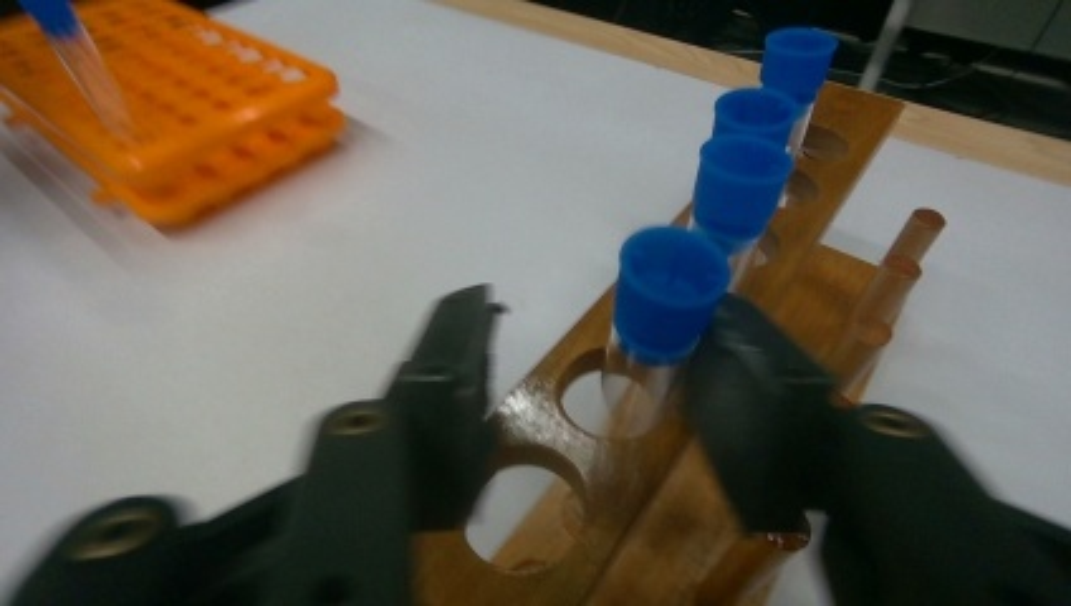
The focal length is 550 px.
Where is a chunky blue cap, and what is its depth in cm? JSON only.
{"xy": [746, 165], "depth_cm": 10.1}
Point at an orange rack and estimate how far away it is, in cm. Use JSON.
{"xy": [236, 119], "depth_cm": 27.6}
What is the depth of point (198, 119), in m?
0.28
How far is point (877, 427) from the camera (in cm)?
6.5
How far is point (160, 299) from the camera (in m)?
0.26
